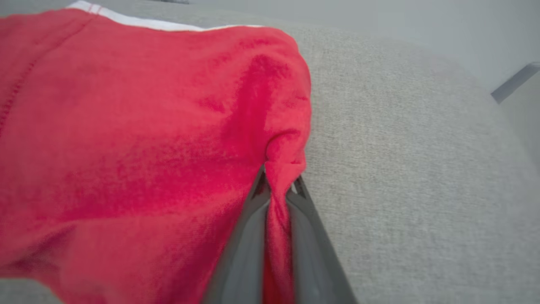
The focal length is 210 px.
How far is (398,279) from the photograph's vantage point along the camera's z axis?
103 mm

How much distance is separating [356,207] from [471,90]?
0.195 m

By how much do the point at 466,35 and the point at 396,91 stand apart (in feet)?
1.576

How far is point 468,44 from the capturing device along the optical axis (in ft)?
1.534

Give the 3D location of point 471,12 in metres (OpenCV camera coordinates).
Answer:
(0.417, -0.291, 0.411)

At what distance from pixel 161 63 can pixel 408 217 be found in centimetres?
18.8

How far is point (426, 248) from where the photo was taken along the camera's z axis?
4.42 inches

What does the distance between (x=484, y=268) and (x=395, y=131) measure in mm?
94

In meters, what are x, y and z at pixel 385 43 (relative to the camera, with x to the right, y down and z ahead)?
(0.124, -0.117, 0.223)

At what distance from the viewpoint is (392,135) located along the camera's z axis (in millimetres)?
151

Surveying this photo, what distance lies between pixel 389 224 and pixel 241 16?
23.0 cm

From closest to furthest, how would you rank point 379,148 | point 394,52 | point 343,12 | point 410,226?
point 410,226 → point 379,148 → point 394,52 → point 343,12

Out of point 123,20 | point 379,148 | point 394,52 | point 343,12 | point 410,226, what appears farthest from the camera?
point 343,12

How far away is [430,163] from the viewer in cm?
14.3

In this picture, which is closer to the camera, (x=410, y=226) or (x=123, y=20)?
(x=410, y=226)

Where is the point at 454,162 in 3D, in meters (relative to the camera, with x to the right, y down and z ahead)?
(0.131, 0.008, 0.146)

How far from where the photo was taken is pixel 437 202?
12.8 cm

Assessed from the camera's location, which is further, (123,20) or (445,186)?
(123,20)

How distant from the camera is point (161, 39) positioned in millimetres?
165

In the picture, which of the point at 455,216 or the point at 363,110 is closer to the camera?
the point at 455,216

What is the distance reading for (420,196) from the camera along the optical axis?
0.128 meters

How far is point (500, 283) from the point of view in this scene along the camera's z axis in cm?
10.7

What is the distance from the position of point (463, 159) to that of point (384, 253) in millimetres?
102
